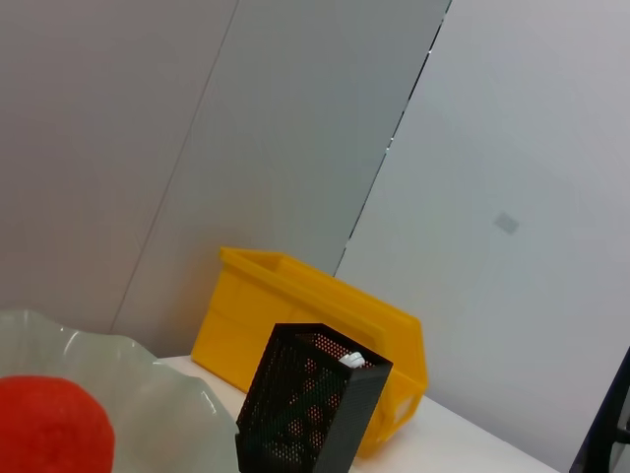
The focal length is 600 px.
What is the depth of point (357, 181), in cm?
85.4
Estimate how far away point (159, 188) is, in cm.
54.4
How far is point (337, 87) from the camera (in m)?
0.716
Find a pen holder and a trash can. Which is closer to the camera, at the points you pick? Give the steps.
Pen holder: pixel (305, 414), depth ≈ 41.7 cm
Trash can: pixel (295, 305), depth ≈ 54.9 cm
Depths: 41.7 < 54.9
Closer to the camera: pen holder
